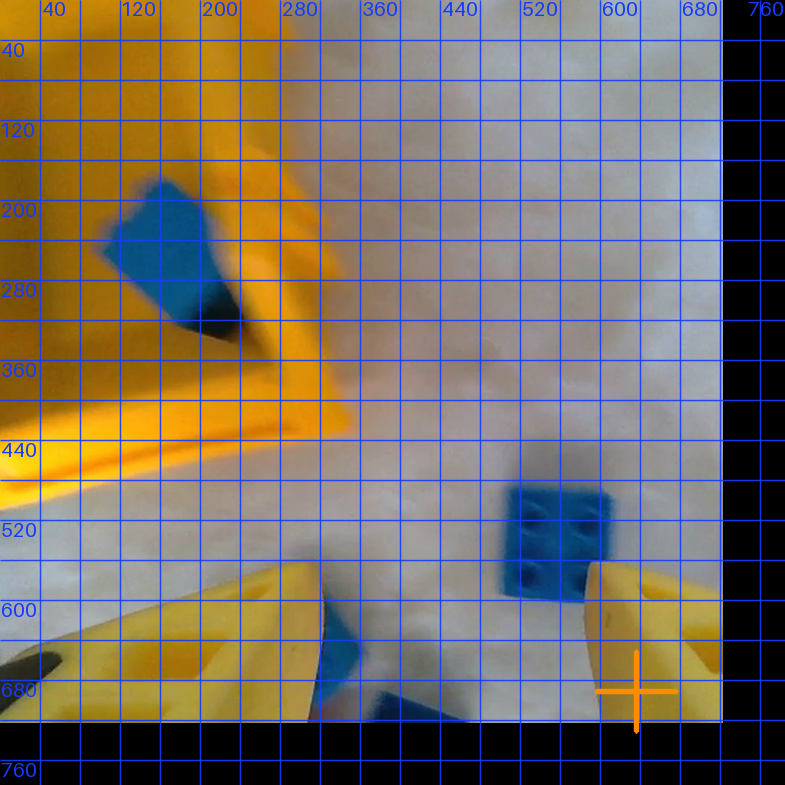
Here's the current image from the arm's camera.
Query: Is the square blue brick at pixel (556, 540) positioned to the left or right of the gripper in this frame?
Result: My answer: right.
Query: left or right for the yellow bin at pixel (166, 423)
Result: The yellow bin at pixel (166, 423)? left.
